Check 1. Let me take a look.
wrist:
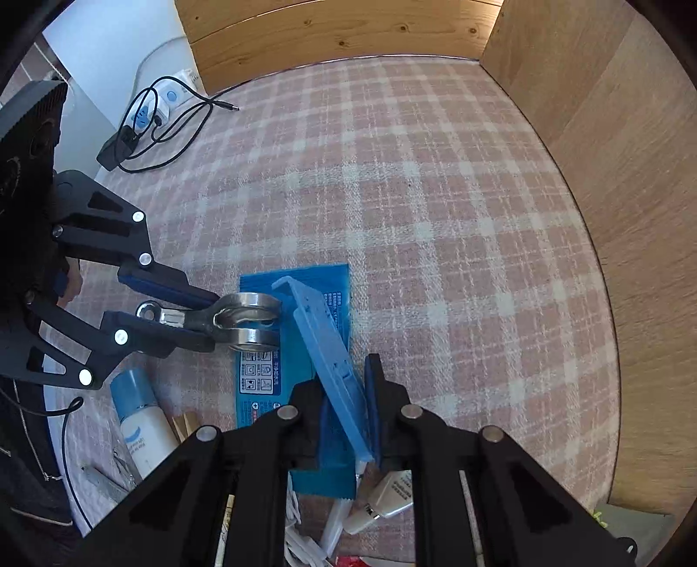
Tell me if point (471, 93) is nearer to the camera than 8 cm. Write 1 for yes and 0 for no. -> 0
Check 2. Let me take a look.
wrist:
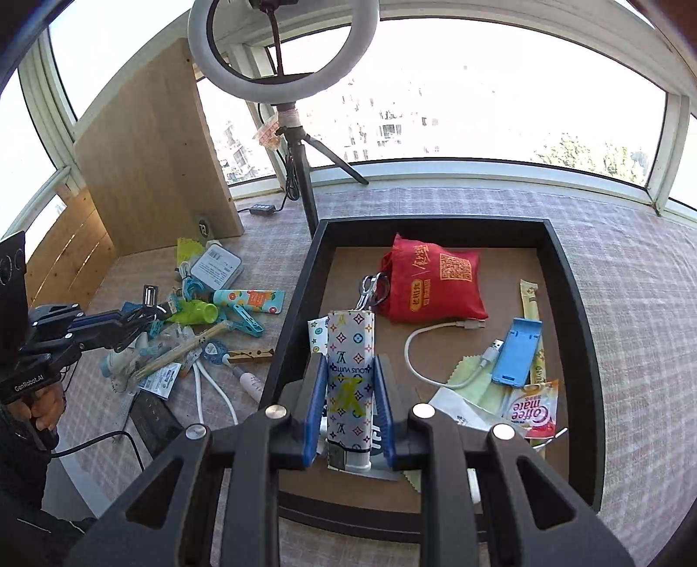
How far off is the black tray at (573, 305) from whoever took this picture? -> The black tray at (573, 305) sits 20.8 cm from the camera.
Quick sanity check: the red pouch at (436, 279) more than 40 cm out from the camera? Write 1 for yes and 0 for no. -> 0
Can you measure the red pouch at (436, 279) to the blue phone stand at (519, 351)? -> A string stretched from the red pouch at (436, 279) to the blue phone stand at (519, 351) would measure 11.7 cm.
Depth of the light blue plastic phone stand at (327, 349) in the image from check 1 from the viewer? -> The z-distance from the camera to the light blue plastic phone stand at (327, 349) in the image from check 1 is 9.8 cm.
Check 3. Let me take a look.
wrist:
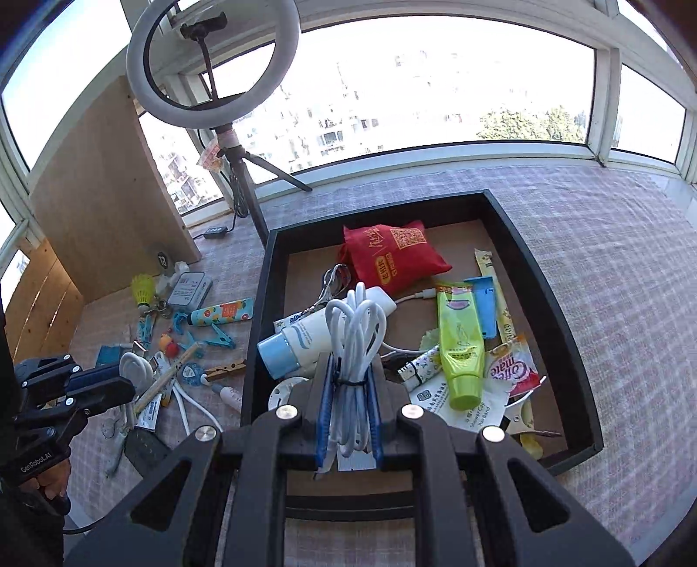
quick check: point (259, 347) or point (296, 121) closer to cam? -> Comparing point (259, 347) and point (296, 121), the smaller distance from the camera belongs to point (259, 347).
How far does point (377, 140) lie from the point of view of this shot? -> Relative to the camera, point (377, 140) sits at a depth of 47.4 cm.
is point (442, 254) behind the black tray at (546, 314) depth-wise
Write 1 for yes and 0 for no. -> 1
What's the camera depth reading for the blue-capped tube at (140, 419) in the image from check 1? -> The depth of the blue-capped tube at (140, 419) in the image from check 1 is 10.6 cm.
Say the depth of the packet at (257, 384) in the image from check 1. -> From the lens, the packet at (257, 384) in the image from check 1 is about 13.0 cm away.
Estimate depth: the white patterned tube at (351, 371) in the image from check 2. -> Measured from the camera, the white patterned tube at (351, 371) in the image from check 2 is 11.3 cm away.
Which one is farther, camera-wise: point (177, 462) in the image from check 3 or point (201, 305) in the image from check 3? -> Between point (177, 462) in the image from check 3 and point (201, 305) in the image from check 3, the greater distance from the camera belongs to point (201, 305) in the image from check 3.
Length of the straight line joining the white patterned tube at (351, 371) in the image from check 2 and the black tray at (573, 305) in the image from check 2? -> A string stretched from the white patterned tube at (351, 371) in the image from check 2 to the black tray at (573, 305) in the image from check 2 would measure 25.3 cm.
